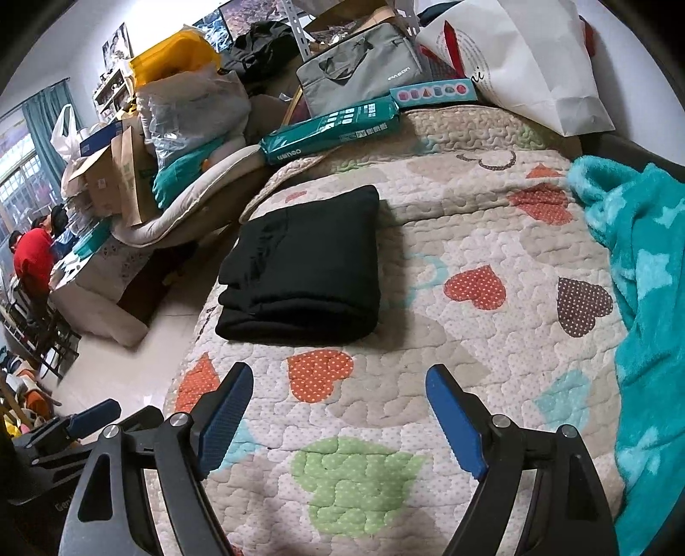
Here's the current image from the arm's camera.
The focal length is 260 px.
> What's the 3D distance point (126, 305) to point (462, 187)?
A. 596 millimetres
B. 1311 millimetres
B. 1311 millimetres
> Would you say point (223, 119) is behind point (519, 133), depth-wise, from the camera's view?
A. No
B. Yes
B. Yes
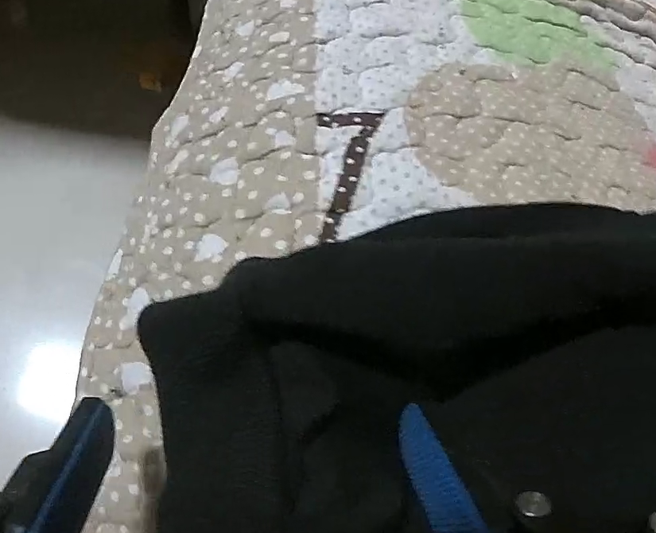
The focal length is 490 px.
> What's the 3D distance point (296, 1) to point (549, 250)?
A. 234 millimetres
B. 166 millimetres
B. 166 millimetres
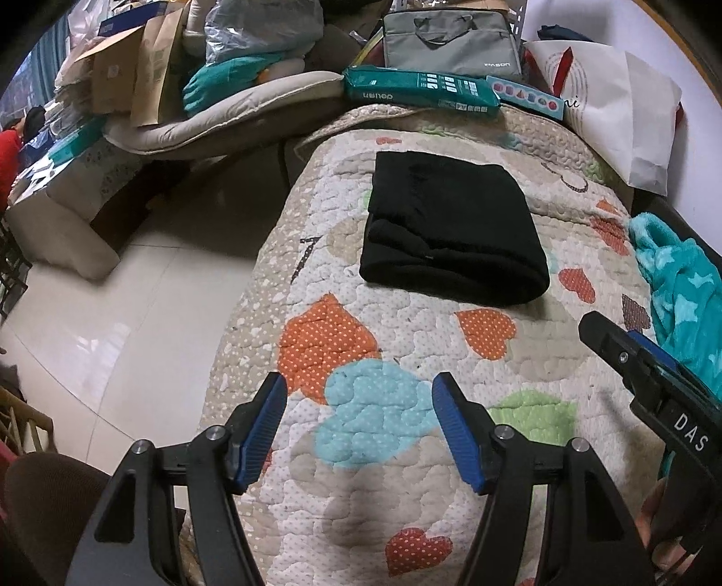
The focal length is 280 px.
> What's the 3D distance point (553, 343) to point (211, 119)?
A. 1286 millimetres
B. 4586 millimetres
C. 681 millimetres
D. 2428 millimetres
C. 681 millimetres
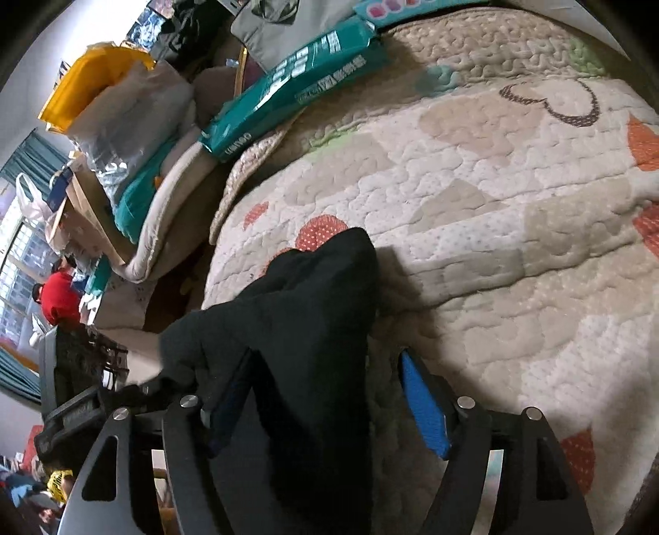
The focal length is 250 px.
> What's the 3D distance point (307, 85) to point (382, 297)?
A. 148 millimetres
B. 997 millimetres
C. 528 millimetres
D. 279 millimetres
D. 279 millimetres
